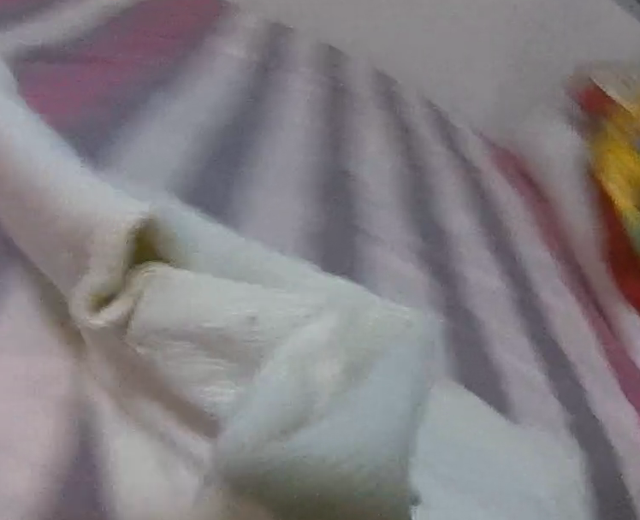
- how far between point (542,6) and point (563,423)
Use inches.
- ~35.6 inches
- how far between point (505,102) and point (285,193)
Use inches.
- ~30.8 inches
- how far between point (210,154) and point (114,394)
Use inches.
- ~11.7 inches
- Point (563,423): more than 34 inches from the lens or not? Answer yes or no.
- no
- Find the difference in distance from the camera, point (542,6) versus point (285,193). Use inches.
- ~21.8 inches
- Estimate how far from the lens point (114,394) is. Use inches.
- ~9.8 inches
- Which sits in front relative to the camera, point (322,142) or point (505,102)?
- point (322,142)
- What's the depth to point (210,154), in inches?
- ~20.1 inches
